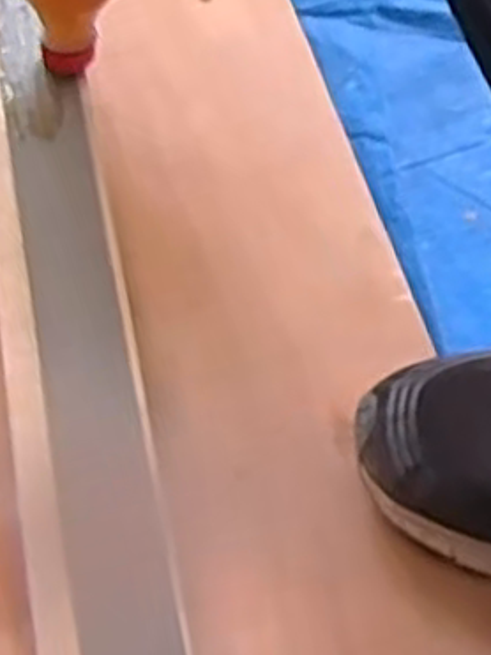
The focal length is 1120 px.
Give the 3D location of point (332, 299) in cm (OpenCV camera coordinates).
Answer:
(4.4, -1.4, 58.4)

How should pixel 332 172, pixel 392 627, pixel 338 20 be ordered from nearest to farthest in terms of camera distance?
pixel 392 627 → pixel 332 172 → pixel 338 20

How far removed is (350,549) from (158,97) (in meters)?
0.283

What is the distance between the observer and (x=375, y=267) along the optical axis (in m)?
0.598

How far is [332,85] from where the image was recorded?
2.216 ft

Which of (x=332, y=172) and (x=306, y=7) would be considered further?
(x=306, y=7)

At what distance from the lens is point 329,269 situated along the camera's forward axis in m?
0.594

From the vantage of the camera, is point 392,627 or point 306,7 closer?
point 392,627

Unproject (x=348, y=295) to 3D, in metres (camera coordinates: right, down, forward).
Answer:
(0.052, -0.016, 0.586)

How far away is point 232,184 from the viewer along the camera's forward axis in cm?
61.3

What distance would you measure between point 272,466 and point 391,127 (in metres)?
0.235

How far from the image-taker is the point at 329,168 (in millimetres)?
625

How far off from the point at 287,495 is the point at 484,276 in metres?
0.182

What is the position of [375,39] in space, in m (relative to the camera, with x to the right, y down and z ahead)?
(0.077, -0.173, 0.690)

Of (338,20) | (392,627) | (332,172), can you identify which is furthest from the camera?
(338,20)

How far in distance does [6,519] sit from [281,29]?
338 mm

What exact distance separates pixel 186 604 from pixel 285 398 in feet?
0.376

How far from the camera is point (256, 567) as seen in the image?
1.647ft

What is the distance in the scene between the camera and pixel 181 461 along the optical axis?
20.53 inches

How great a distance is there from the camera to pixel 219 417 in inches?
21.12

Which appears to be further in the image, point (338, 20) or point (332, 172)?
point (338, 20)

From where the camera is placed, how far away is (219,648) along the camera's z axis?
479 millimetres

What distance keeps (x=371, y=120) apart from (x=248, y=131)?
7.7 centimetres
